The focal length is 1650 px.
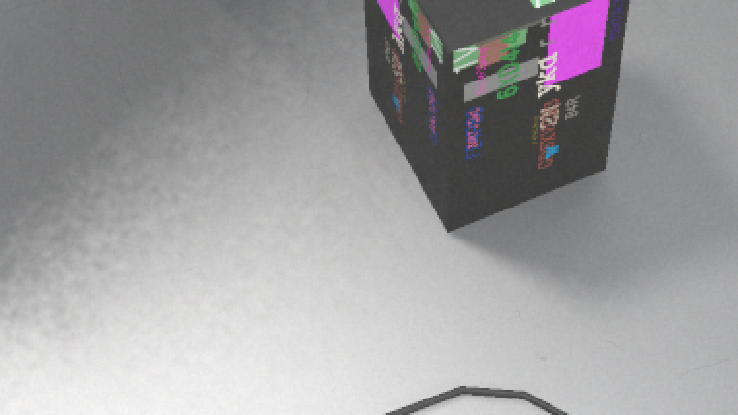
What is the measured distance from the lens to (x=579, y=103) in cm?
60.5

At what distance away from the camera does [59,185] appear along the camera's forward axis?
66.0 cm

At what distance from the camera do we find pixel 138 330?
2.045 ft

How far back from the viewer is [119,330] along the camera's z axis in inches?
24.56

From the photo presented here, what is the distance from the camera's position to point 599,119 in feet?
2.03

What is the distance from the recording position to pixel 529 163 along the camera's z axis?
624mm

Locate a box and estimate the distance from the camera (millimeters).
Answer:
[492, 33], 548 millimeters

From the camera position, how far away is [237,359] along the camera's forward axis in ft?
2.02
